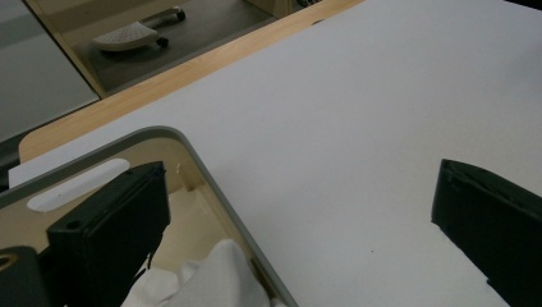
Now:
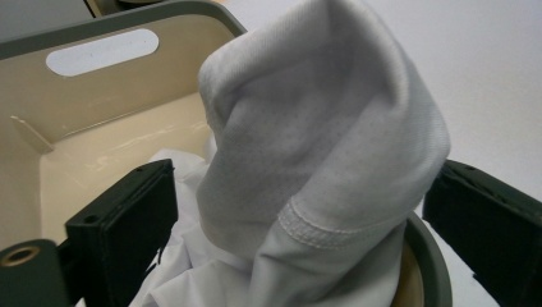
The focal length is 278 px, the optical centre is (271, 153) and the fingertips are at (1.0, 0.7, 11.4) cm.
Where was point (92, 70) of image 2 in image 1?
[67, 203]
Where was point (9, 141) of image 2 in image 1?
out of view
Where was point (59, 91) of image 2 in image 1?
[41, 224]
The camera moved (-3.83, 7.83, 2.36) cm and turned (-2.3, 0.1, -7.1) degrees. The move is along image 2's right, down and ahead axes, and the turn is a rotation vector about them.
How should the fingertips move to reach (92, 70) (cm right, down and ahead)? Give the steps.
Same point in image 1: (67, 203)
Lens distortion: small
With the camera's turn undone = (67, 203) rotated by (2.3, -0.1, 7.1) degrees = (63, 166)
Shift in y = 166 - 70 = 96 px
Pixels from centre = 166 - 153 = 13 px
Depth = (focal length · move down - pixels from centre · move ahead) / shift = (278 · 7.83 - 13 · 2.36) / 96 = (2176.74 - 30.68) / 96 = 2146.06 / 96 = 22.4 cm
Right of the camera = (x - centre x) · depth / focal length = (92 - 271) · 22.4 / 278 = -14.4 cm
Down from the camera = (y - centre y) · depth / focal length = (70 - 153) · 22.4 / 278 = -6.7 cm
From the fingertips = (right, down, depth) - fingertips = (-14.4, -6.7, 22.4) - (1.0, 0.7, 11.4) = (-15.4, -7.4, 11.0) cm
Between the fingers? no
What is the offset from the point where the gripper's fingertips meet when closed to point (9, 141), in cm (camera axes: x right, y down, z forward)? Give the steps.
Same point in image 1: out of view, so can't triangulate
Depth ≈ 20.7 cm
Right of the camera ≈ -19.7 cm
Down from the camera ≈ -0.9 cm
From the fingertips = (right, down, depth) - fingertips = (-19.7, -0.9, 20.7) - (1.0, 0.7, 11.4) = (-20.7, -1.6, 9.3) cm
Between the fingers? no
